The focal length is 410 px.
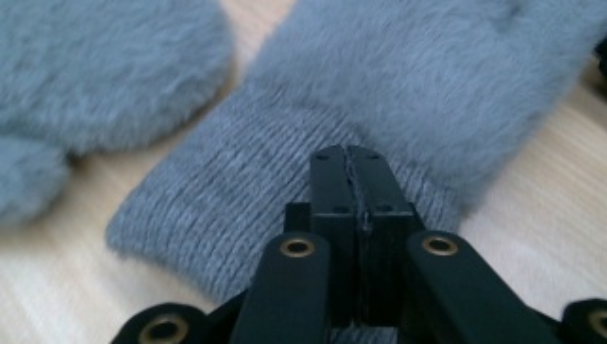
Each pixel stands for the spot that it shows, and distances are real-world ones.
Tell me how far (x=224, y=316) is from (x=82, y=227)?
0.302 ft

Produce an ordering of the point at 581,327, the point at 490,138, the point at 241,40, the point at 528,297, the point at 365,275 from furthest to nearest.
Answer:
the point at 241,40
the point at 528,297
the point at 490,138
the point at 365,275
the point at 581,327

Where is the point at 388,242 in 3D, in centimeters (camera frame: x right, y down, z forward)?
(1.6, 1.3, 7.6)

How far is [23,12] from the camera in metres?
0.13

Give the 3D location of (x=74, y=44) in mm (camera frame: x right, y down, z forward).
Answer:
(-73, -41, 129)

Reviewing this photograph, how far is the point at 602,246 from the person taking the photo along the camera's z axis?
129 mm

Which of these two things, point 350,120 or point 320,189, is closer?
point 320,189

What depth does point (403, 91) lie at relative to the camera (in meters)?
0.12

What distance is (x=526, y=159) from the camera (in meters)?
0.14

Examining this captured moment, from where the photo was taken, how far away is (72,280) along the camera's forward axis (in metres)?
0.13

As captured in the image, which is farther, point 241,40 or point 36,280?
point 241,40

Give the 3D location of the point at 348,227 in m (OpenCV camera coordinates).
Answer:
(0.008, 0.010, 0.077)

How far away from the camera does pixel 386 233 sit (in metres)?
0.08

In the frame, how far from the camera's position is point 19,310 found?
0.12 meters

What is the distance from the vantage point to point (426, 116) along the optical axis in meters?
0.12

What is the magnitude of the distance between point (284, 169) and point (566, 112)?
0.12 metres

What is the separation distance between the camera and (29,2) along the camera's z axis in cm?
13.0

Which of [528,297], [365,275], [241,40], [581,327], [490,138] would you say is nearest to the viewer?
[581,327]

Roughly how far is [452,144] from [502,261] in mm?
51

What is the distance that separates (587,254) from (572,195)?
20 mm

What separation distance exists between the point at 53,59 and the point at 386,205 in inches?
4.45

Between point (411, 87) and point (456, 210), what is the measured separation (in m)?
0.04
